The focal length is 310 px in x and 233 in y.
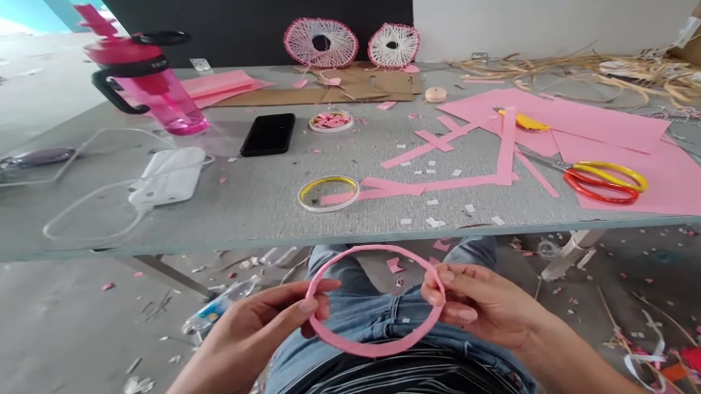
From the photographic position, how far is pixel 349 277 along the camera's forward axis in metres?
0.700

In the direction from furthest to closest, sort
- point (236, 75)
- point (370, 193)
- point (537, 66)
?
point (236, 75)
point (537, 66)
point (370, 193)

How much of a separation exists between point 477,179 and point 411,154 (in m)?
0.134

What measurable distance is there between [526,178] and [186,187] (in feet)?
1.666

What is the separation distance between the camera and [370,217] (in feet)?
1.384

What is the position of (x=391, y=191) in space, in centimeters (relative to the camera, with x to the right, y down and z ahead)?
(6.2, -1.0, 45.2)

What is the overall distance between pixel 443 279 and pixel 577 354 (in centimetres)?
14.8

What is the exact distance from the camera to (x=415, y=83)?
0.767 metres

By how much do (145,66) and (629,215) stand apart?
79.2 centimetres

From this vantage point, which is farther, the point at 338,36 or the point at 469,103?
the point at 338,36

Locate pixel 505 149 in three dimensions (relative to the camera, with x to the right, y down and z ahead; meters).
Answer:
(0.270, -0.110, 0.484)

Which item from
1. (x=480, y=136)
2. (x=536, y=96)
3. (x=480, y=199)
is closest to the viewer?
(x=480, y=199)

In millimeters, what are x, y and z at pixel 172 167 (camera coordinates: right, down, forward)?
(-264, -64, 547)

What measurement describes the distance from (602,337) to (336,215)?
111.5cm

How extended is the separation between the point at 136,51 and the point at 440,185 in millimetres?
548

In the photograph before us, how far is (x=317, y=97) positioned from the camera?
758 millimetres

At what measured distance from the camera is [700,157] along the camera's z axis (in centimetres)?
39.3

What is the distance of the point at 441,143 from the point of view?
0.528 m

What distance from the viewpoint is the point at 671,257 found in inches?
41.88

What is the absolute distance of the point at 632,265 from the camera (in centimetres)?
107.6

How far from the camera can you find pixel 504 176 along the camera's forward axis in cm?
43.3

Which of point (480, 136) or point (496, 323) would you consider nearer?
point (496, 323)

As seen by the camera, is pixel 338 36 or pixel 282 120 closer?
pixel 282 120
